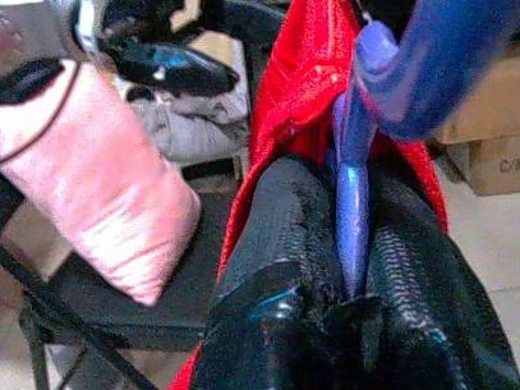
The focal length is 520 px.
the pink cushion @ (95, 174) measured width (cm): 20.1
